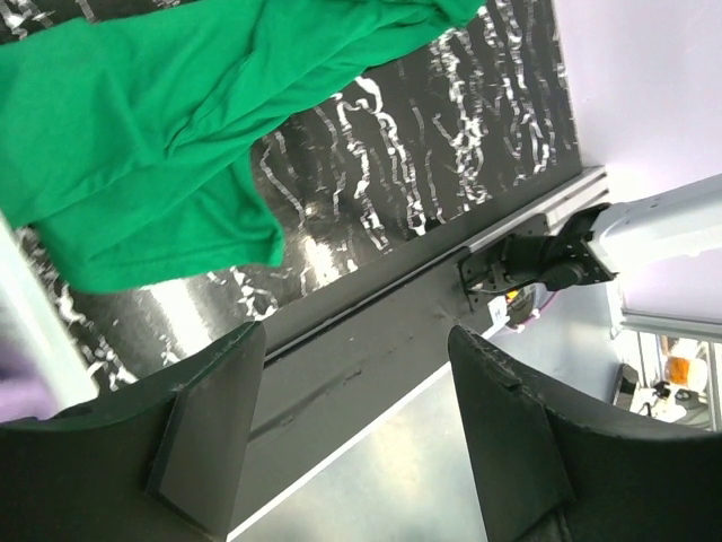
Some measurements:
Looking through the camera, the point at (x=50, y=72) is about 276 millimeters away.
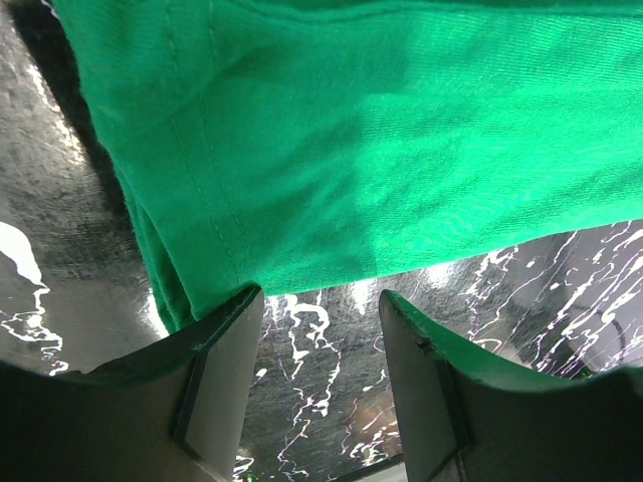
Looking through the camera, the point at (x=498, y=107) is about 125 millimeters away.
